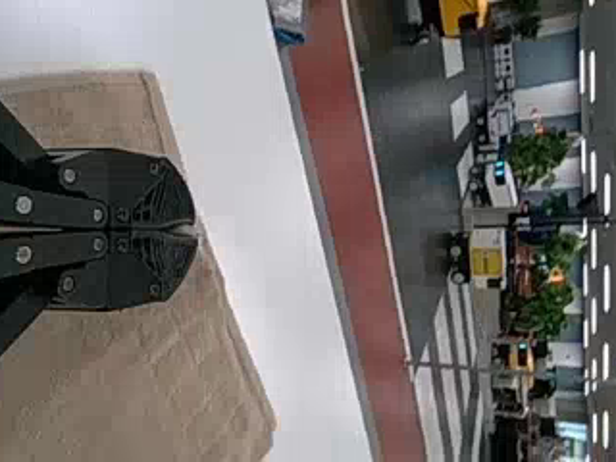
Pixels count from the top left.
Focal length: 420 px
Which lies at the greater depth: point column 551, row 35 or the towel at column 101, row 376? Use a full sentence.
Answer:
For point column 551, row 35 versus the towel at column 101, row 376, the deeper object is point column 551, row 35.
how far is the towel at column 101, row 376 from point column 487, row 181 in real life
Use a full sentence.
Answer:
Measured in 3D, the distance from point column 487, row 181 to the towel at column 101, row 376 is 24 feet.
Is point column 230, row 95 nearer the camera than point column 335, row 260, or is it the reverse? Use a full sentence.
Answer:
Between point column 230, row 95 and point column 335, row 260, the one closer to the camera is point column 230, row 95.
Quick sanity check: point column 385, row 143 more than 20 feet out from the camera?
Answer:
No
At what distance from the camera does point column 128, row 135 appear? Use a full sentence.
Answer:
The distance between the lens and point column 128, row 135 is 1 foot.
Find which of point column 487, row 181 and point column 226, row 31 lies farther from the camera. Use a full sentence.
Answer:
Seen from the camera, of point column 487, row 181 and point column 226, row 31 the further one is point column 487, row 181.
